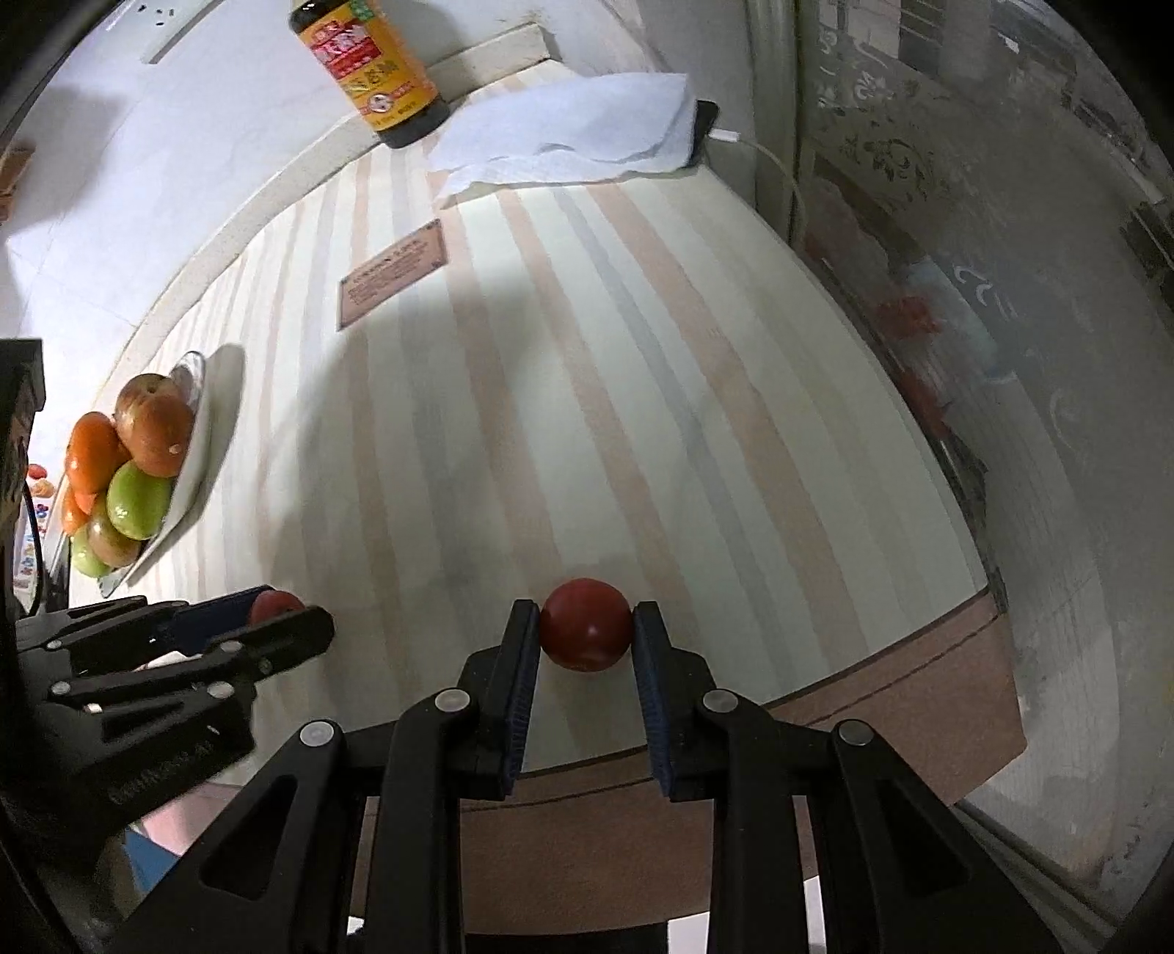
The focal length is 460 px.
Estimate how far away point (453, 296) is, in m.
0.194
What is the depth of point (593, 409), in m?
0.159
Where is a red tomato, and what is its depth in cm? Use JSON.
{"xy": [585, 624], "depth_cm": 11.4}
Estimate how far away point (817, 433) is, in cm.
13.6
